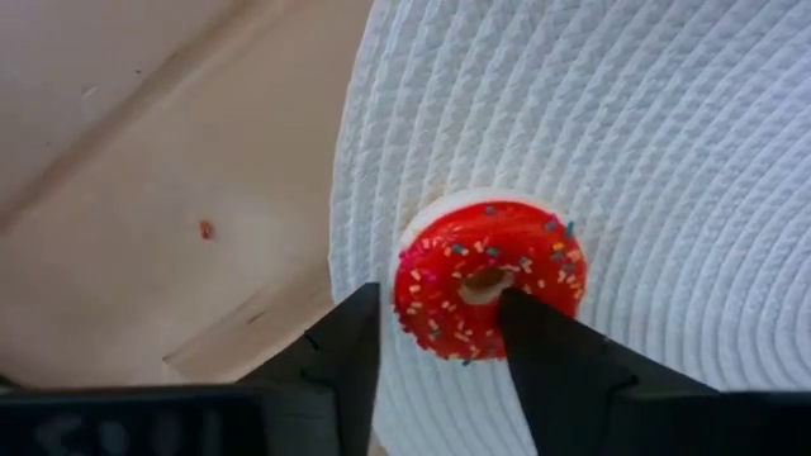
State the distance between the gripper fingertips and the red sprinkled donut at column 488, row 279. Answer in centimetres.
1.7 centimeters
